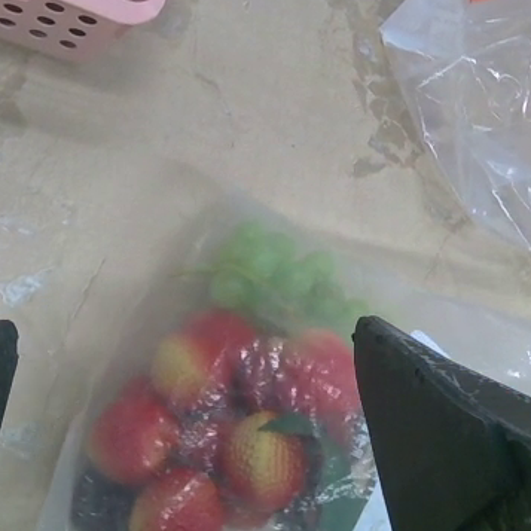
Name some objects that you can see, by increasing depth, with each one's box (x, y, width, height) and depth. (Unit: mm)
1. red fruit: [222, 412, 86, 101]; 224 mm
2. red fruit: [86, 378, 92, 108]; 224 mm
3. red fruit: [177, 412, 58, 62]; 227 mm
4. red fruit: [150, 309, 106, 104]; 238 mm
5. red fruit: [277, 330, 86, 115]; 244 mm
6. green grape bunch: [210, 220, 159, 116]; 278 mm

